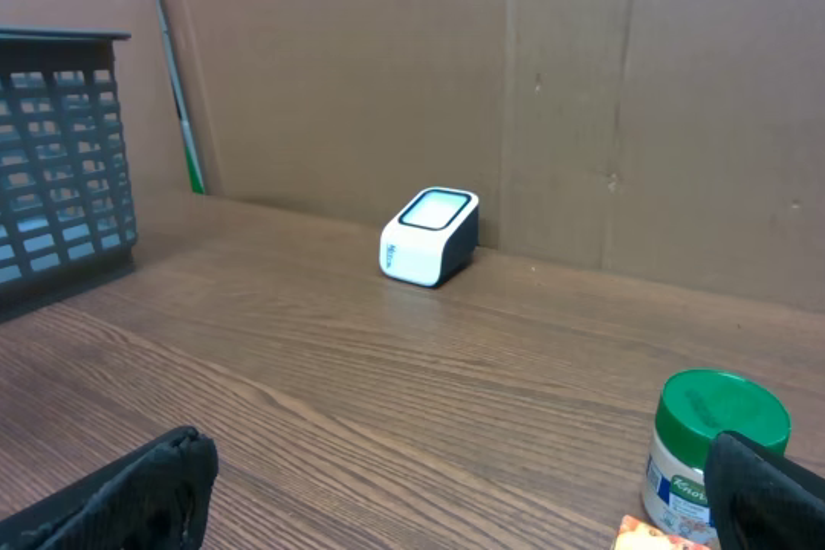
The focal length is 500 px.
Measured from the fingertips, the green-lidded jar at column 723, row 404 is 23.1 centimetres away.
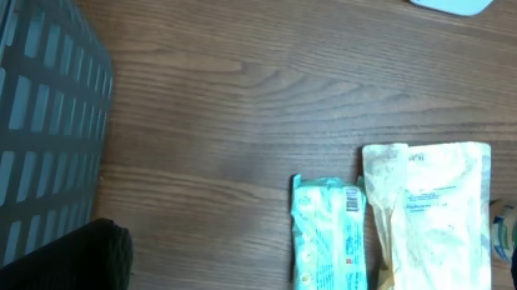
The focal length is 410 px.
Measured from the fingertips, the slatted grey basket at column 4, row 125 is 16.6 centimetres away.
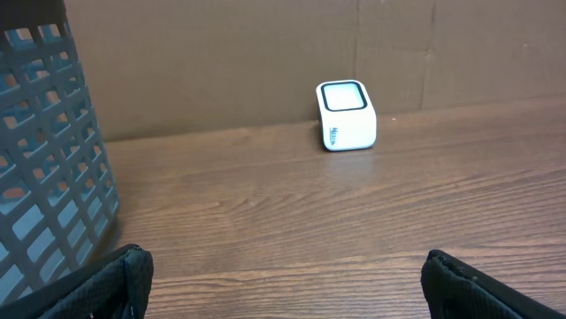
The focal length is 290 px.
Measured from the fingertips, the large grey plastic basket at column 44, row 159 is 23.2 centimetres away.
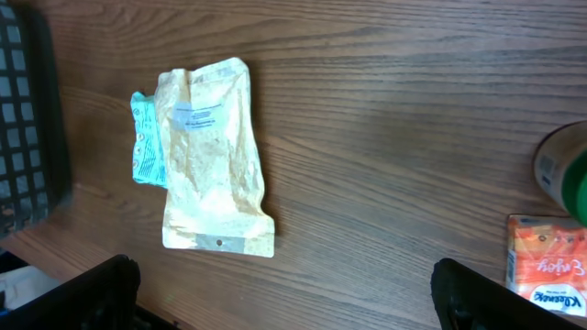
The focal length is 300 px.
Measured from the fingertips, the green-lidded jar at column 564, row 170 is 20.4 centimetres away.
